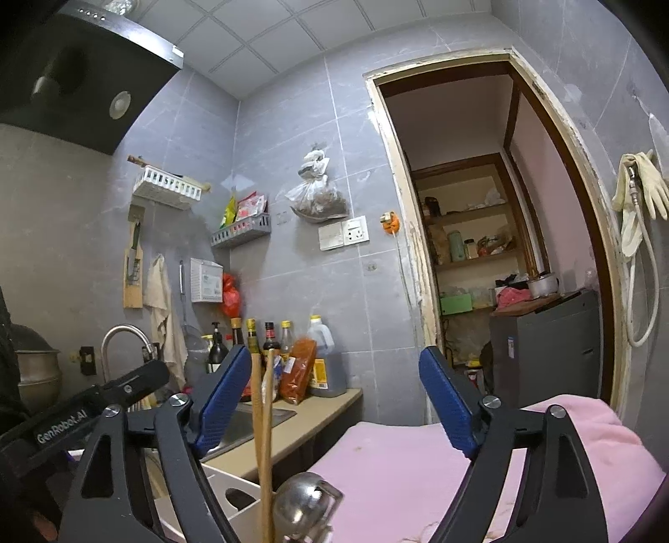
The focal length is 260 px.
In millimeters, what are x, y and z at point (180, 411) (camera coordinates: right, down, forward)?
(-59, 52, 78)

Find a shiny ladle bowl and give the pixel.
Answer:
[302,507]

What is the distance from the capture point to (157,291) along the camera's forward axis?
695 millimetres

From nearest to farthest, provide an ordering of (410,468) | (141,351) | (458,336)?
(410,468) → (141,351) → (458,336)

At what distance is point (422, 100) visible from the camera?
4.519 feet

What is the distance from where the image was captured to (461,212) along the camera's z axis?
183.0cm

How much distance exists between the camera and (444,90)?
1.26 metres

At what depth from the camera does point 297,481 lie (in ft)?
0.40

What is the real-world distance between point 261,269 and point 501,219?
6.256ft

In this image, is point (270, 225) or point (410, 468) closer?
point (410, 468)

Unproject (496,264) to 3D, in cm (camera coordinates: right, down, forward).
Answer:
(130.6, -11.7, 173.4)

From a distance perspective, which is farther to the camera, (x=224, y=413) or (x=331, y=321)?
(x=331, y=321)

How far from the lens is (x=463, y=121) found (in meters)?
1.55

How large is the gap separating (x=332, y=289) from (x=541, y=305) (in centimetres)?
91.4

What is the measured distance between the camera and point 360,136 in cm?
85.7

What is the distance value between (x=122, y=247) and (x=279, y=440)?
0.73 meters

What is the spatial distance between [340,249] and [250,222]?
0.35m

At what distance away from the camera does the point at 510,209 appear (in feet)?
5.39
